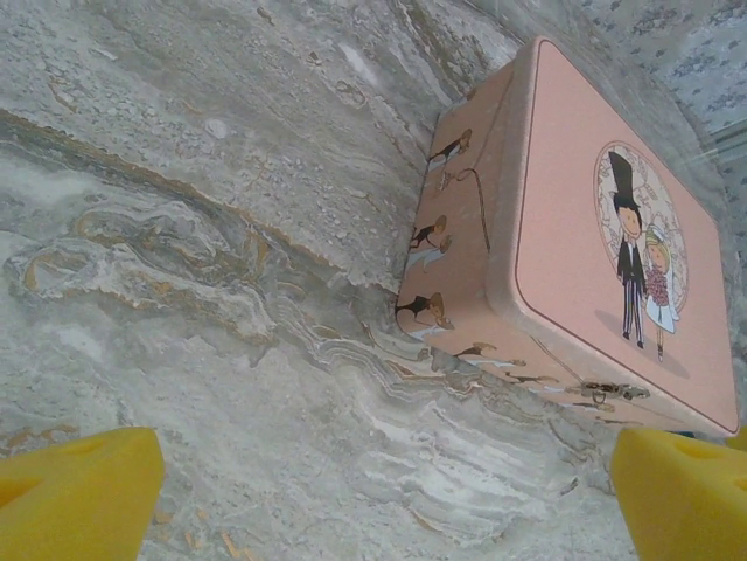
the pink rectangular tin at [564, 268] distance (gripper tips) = 6.3 in
